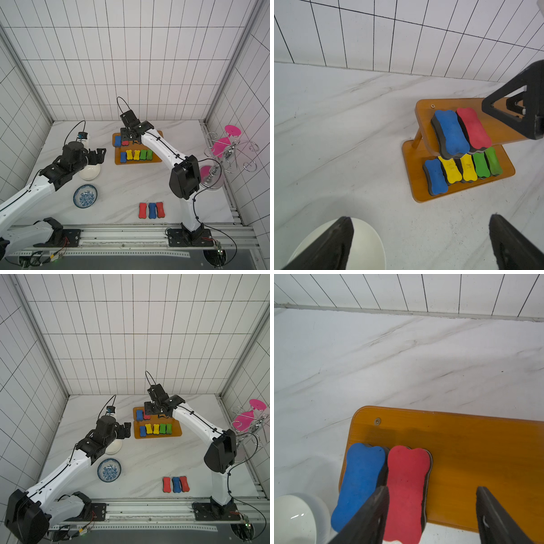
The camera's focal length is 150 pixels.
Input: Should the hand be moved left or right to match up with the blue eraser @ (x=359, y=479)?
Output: The blue eraser @ (x=359, y=479)? left.
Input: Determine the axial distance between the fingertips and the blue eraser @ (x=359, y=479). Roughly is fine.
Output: About 3 cm along the axis.
